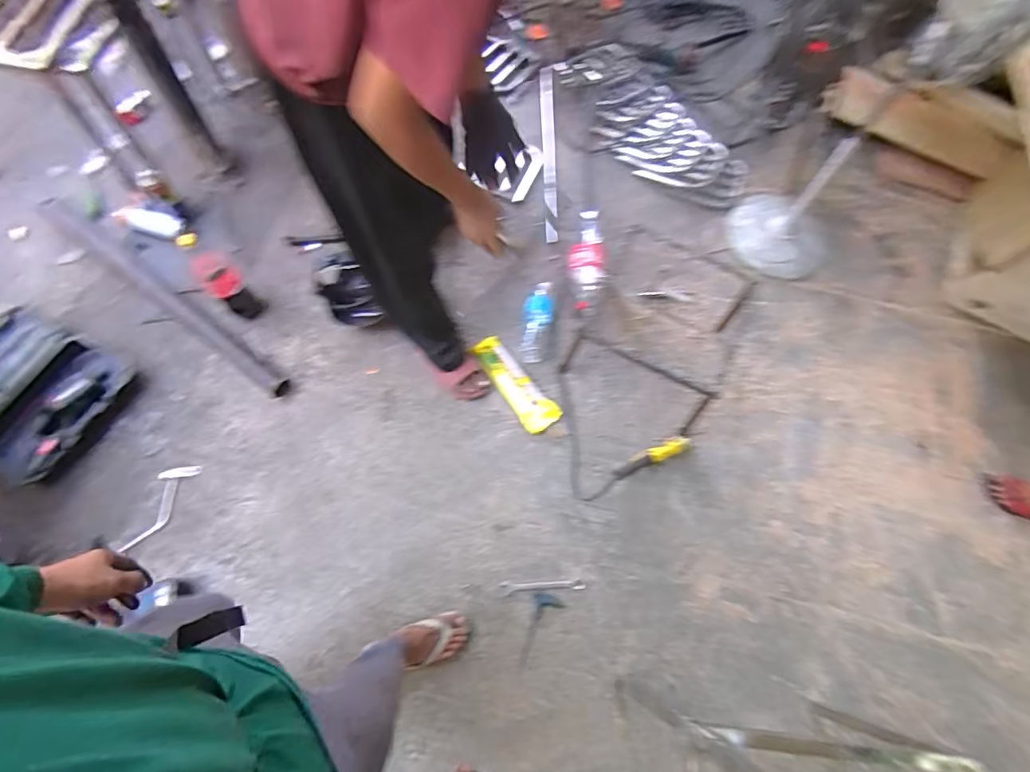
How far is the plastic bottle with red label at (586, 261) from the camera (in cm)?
162.0
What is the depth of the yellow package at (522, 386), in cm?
150.9
